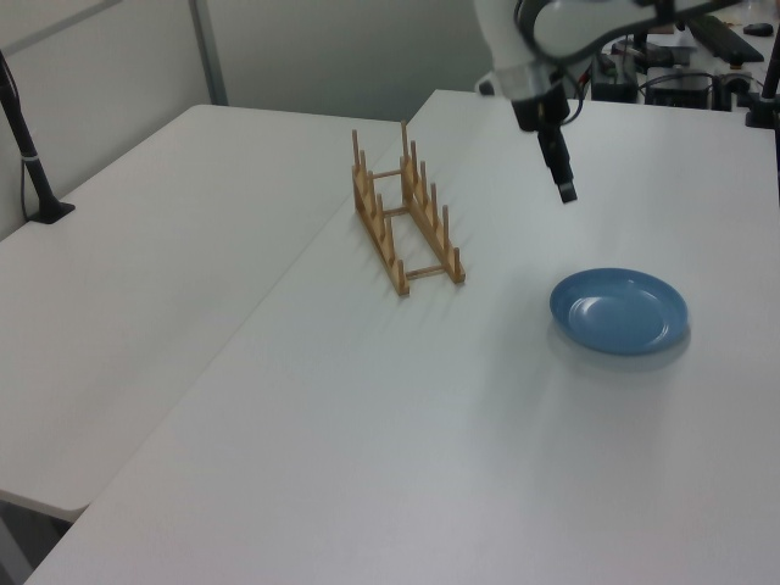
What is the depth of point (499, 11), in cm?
95.6
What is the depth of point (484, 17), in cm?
97.5
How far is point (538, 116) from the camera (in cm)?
103.4
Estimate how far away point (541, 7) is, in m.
0.859
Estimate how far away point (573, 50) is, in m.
0.873
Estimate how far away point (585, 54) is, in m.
0.883
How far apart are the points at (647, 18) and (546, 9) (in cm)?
11.3
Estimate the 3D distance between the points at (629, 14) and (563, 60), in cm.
8.8
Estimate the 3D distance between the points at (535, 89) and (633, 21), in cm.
18.3
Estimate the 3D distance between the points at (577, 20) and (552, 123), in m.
0.204
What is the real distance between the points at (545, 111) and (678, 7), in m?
0.237
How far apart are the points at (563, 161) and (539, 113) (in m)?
0.074
